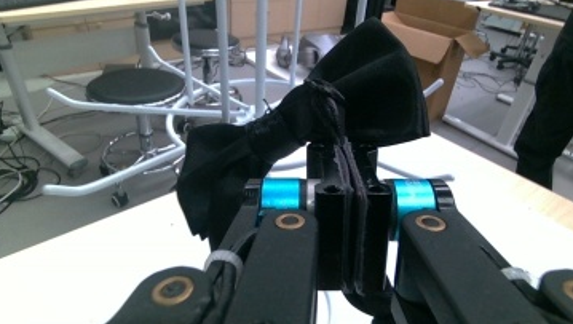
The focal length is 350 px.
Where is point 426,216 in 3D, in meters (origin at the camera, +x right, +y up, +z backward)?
(0.031, -0.012, -0.074)

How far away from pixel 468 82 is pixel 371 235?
3018 mm

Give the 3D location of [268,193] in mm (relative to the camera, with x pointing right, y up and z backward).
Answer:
(-4, -8, -91)

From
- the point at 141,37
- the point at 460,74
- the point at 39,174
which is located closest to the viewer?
the point at 39,174

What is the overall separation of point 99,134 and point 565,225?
1.777m

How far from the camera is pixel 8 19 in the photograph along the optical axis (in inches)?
39.65

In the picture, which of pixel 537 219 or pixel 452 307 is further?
pixel 537 219

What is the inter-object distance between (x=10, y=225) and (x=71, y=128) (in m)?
0.635

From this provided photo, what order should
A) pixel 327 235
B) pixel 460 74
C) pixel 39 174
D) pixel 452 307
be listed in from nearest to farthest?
pixel 452 307 → pixel 327 235 → pixel 39 174 → pixel 460 74

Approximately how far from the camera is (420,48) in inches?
69.46

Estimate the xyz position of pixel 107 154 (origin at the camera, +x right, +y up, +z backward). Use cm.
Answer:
(-77.4, 3.6, -154.4)

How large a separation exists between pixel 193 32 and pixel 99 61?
0.460 metres

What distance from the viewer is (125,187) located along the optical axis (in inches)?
54.49

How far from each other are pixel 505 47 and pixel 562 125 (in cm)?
275.8

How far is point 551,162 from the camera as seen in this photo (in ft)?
3.823

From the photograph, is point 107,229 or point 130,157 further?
point 130,157

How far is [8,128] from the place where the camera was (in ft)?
5.212

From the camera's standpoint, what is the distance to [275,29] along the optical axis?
297.7 cm

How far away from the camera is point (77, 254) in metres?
0.378

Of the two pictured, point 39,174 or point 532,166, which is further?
point 39,174

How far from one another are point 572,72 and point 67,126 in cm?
204.0

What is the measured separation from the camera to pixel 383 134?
0.116m

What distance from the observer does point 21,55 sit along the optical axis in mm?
1436
